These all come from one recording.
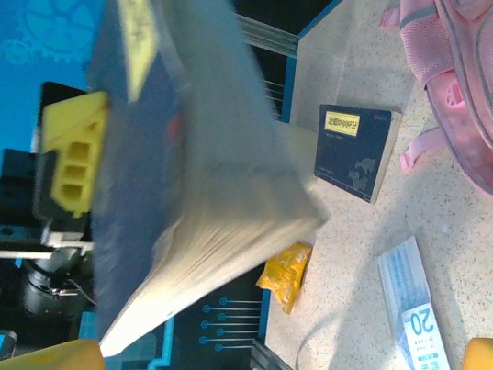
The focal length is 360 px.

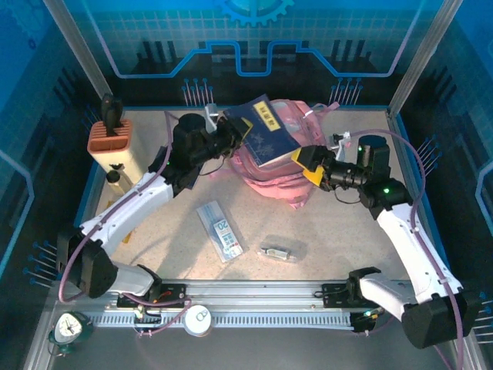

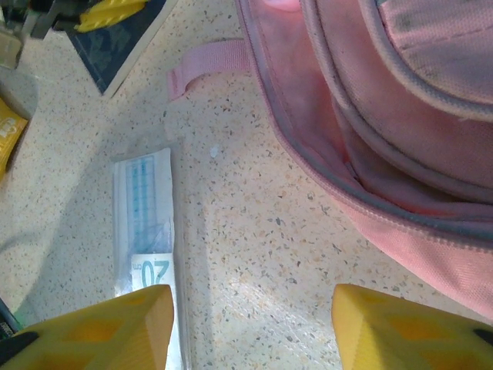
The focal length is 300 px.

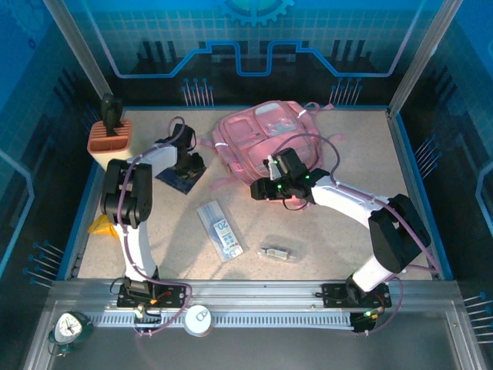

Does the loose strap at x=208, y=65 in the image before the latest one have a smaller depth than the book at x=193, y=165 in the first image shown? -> no
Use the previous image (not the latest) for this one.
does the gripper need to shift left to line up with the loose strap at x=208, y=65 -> yes
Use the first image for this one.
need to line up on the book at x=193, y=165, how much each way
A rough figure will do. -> left 2cm and up 5cm
